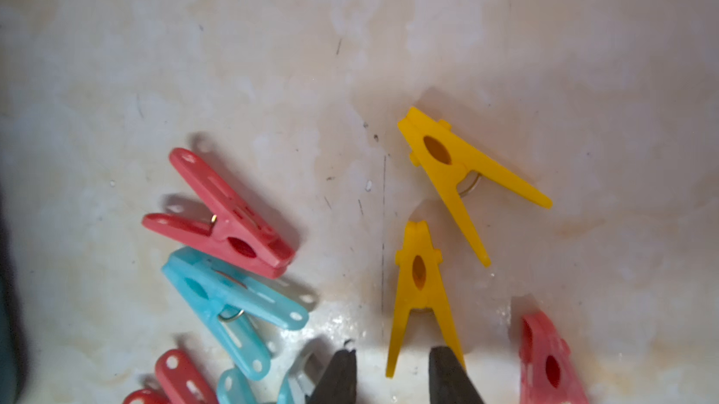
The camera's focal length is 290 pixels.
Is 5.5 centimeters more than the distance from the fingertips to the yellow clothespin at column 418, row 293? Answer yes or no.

yes

